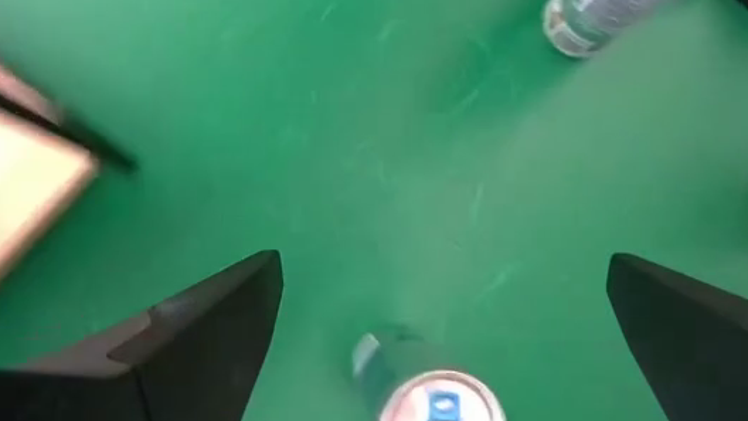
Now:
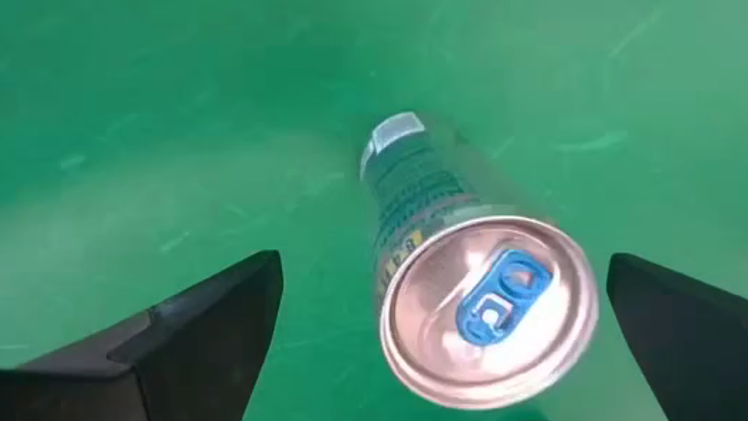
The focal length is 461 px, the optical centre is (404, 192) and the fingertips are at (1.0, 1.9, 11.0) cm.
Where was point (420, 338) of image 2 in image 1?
out of view
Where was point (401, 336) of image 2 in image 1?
out of view
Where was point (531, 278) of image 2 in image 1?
[454, 406]
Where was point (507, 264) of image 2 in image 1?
[436, 401]
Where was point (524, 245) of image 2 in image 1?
[440, 390]
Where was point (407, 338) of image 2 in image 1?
out of view
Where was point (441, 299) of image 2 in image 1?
out of view
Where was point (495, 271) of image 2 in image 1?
[432, 407]
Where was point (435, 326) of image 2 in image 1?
out of view
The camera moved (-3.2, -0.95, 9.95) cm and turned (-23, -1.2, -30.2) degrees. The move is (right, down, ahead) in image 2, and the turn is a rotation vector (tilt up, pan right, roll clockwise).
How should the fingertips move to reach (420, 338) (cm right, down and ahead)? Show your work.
In image 1: out of view, so can't triangulate
Estimated depth ≈ 10.9 cm
Right of the camera = (x - centre x) × depth / focal length = (420 - 404) × 10.9 / 461 = 0.4 cm
Down from the camera = (y - centre y) × depth / focal length = (338 - 192) × 10.9 / 461 = 3.5 cm
Offset = (right, down, depth) - fingertips = (0.4, 3.5, 10.9) - (1.0, 1.9, 11.0) = (-0.6, 1.6, -0.1) cm
Would closing now pinch that exact spot? maybe
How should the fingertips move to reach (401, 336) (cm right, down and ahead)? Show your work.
In image 1: out of view, so can't triangulate
Estimated depth ≈ 10.8 cm
Right of the camera = (x - centre x) × depth / focal length = (401 - 404) × 10.8 / 461 = -0.1 cm
Down from the camera = (y - centre y) × depth / focal length = (336 - 192) × 10.8 / 461 = 3.4 cm
Offset = (right, down, depth) - fingertips = (-0.1, 3.4, 10.8) - (1.0, 1.9, 11.0) = (-1.1, 1.5, -0.2) cm
Would closing now pinch that exact spot? maybe
